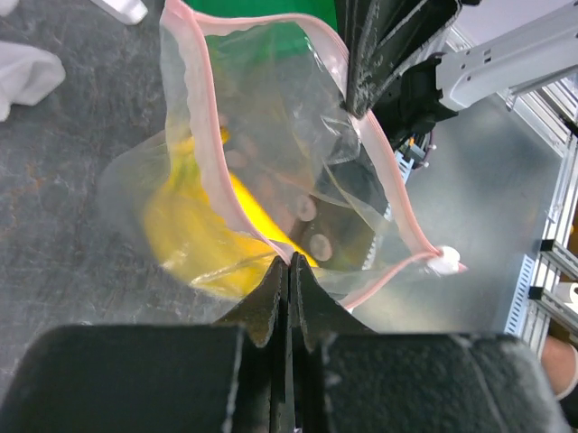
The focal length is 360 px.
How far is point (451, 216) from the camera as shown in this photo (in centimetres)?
65.9

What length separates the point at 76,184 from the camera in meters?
0.411

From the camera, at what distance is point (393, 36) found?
0.627 feet

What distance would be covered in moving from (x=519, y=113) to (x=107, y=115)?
0.814 meters

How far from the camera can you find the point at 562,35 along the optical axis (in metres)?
0.354

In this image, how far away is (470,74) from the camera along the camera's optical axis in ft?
1.392

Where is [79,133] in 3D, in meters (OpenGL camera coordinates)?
(-0.257, 0.101, -0.418)

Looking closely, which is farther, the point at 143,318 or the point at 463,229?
the point at 463,229

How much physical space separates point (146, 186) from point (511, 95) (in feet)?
2.545

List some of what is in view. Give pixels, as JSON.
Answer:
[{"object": "pinkish zipper strip", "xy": [210, 150]}]

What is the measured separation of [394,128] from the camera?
0.557m

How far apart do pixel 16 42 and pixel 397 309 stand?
630mm

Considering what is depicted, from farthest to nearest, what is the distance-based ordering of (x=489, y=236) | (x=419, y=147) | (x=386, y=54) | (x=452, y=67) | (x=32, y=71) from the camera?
(x=489, y=236) > (x=419, y=147) > (x=452, y=67) > (x=32, y=71) > (x=386, y=54)

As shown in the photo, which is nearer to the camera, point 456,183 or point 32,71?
point 32,71

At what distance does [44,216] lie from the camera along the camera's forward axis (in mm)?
395

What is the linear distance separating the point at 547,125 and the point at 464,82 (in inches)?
21.29

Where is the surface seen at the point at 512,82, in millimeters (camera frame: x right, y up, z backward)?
(256, 160, -411)

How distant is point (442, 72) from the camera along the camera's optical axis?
1.496ft
